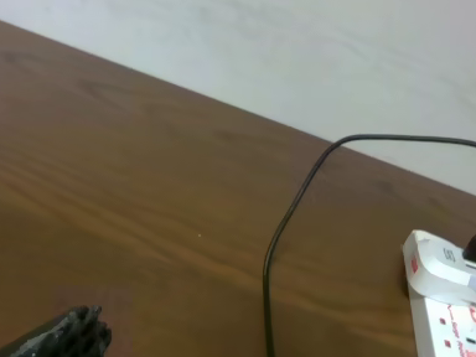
How big is the sideways gap from the hand to the power strip near [453, 283], and which way?
(1) right: 13.5 cm
(2) left: 13.5 cm
(1) right: 13.5 cm
If the hand keeps moving straight where it points, how far until the fingertips are level with the power strip near [453, 283]?
(1) 9.5 cm
(2) 4.6 cm
(3) 19.7 cm
(3) 19.7 cm
